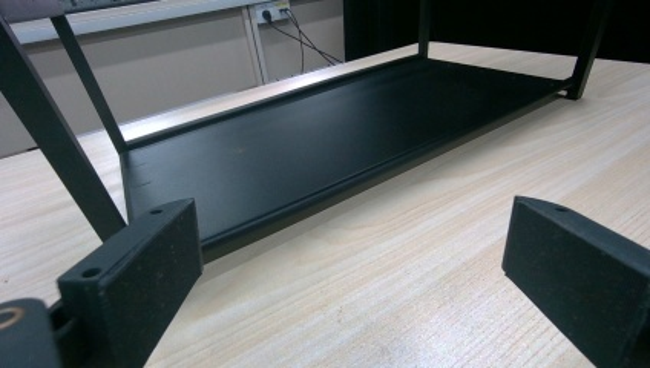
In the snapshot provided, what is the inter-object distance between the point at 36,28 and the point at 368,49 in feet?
3.844

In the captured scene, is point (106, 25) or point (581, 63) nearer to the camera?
point (581, 63)

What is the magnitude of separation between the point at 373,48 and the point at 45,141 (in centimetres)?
141.0

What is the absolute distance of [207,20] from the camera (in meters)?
1.286

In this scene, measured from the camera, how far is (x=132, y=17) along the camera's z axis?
114.3 centimetres

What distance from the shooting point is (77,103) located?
112.9 centimetres

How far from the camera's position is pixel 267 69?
4.886 feet

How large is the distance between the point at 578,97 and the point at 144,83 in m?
1.336

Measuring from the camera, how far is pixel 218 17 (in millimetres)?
1300

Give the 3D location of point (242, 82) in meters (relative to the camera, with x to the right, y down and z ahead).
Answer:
(-0.347, -0.440, 1.440)

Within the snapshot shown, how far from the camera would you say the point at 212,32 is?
131.0 cm

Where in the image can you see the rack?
(307, 144)

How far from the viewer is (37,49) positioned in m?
1.043

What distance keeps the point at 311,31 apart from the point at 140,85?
0.777 metres

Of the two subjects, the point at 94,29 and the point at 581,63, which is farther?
the point at 94,29

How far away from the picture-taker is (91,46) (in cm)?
112.4

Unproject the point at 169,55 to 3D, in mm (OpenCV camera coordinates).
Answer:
(-584, -484, 1256)
